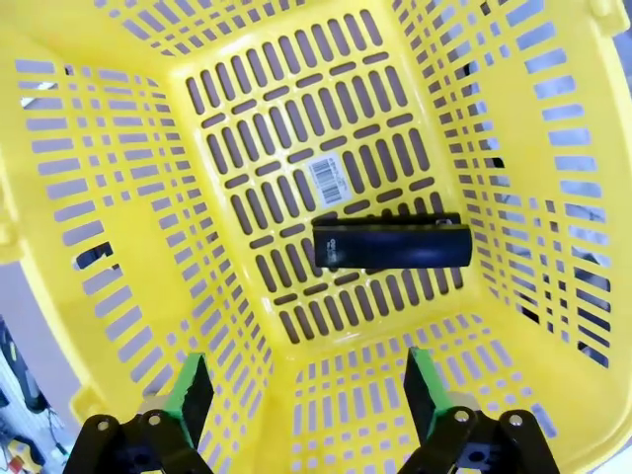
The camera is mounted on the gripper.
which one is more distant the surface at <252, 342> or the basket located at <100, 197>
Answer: The surface at <252, 342>
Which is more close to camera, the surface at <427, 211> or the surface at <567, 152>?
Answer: The surface at <567, 152>
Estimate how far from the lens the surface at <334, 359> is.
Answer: 29.5cm
